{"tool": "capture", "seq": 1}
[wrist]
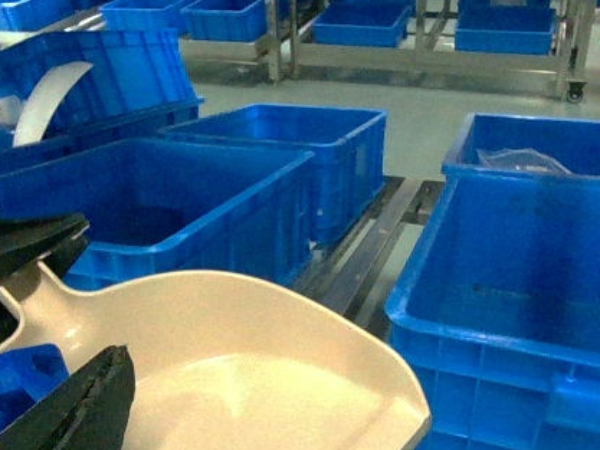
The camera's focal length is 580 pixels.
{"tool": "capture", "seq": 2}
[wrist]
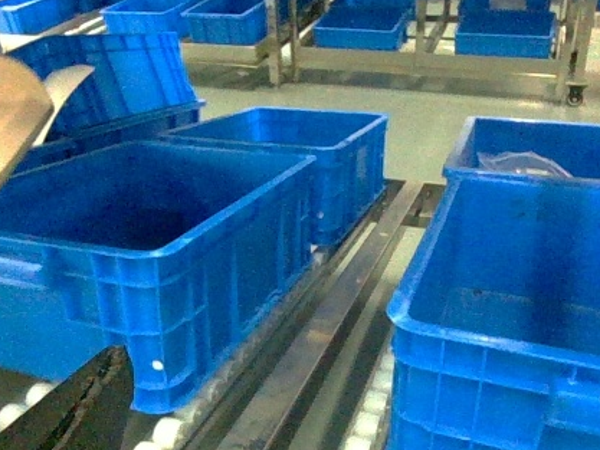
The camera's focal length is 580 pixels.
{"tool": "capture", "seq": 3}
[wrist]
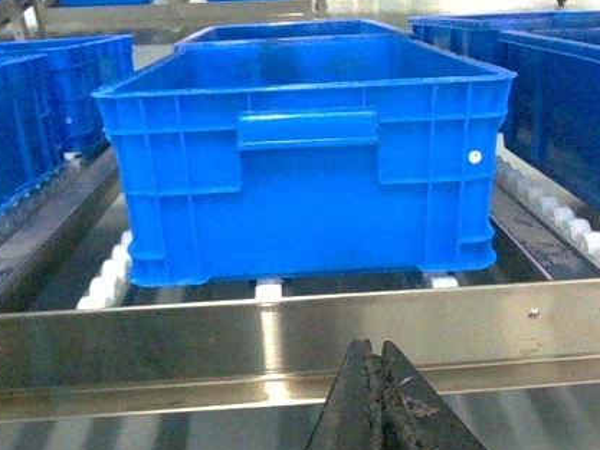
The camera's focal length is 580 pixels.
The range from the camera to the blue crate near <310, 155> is 44.6 cm.
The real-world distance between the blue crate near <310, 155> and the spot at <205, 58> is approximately 45.8 cm.
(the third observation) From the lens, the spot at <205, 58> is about 83.9 cm away.
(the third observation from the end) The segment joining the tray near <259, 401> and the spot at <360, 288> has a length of 48.3 cm.
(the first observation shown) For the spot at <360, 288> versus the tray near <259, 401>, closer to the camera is the tray near <259, 401>.
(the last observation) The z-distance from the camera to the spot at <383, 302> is 42.4 cm.
